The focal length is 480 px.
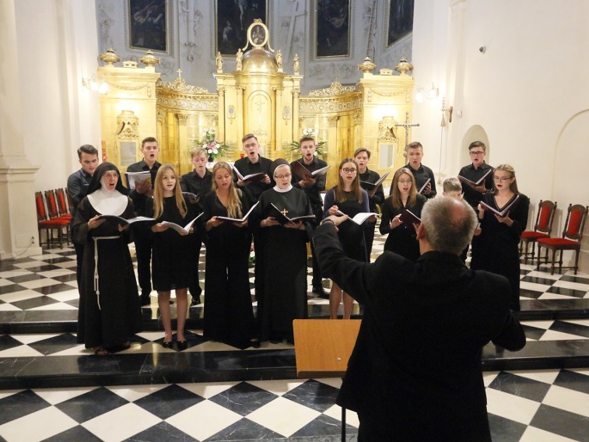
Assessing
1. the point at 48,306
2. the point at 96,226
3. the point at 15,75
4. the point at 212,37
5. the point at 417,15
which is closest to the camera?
the point at 96,226

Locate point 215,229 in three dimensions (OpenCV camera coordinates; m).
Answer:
(-0.72, 0.08, 4.35)

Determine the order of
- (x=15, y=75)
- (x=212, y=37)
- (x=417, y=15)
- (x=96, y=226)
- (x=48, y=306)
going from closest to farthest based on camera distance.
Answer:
(x=96, y=226) → (x=48, y=306) → (x=15, y=75) → (x=417, y=15) → (x=212, y=37)

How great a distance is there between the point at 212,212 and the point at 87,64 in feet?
30.9

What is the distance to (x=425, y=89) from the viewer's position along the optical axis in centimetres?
1272

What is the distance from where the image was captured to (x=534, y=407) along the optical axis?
12.1 feet

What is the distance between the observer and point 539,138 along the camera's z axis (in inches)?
323

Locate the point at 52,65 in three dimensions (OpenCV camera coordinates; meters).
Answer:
(-5.07, -3.25, 9.97)

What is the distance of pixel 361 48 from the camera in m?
17.5

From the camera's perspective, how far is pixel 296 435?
10.7ft

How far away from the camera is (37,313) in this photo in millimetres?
5165

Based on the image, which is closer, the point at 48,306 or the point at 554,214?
the point at 48,306

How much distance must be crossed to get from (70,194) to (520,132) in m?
7.53

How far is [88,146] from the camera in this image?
4.66m

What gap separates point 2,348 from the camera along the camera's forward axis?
452cm

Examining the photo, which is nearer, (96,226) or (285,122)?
(96,226)

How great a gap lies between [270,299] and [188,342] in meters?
0.94

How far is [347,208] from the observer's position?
4.62 meters

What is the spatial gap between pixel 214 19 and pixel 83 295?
50.1 feet

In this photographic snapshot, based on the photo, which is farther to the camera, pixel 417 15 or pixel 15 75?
pixel 417 15

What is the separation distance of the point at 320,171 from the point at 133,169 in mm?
2314

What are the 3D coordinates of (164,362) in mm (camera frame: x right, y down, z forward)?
(-1137, 1236, 4178)

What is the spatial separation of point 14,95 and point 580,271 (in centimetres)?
948
